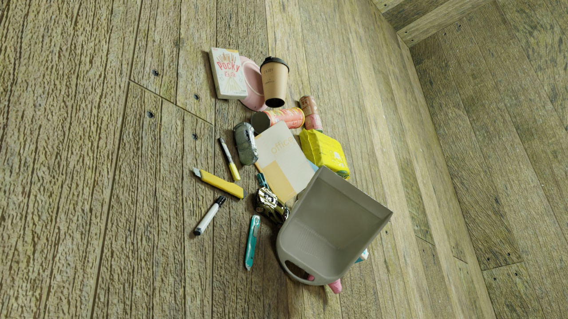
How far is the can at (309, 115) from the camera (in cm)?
147.4
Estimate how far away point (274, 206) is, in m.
1.083
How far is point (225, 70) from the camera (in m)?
1.147
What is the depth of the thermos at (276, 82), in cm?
124.6
